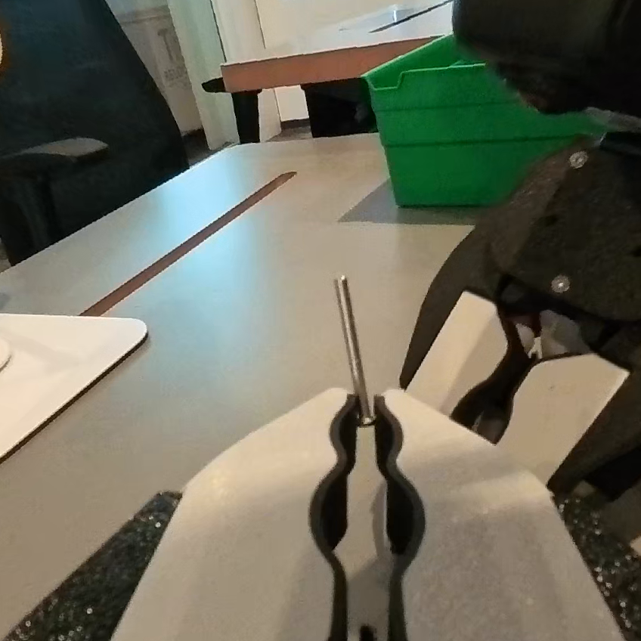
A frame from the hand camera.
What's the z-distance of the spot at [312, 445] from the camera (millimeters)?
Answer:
Approx. 105 millimeters
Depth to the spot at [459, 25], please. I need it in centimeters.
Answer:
Approx. 14.5 centimeters
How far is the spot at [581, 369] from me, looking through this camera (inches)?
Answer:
Approx. 7.0 inches
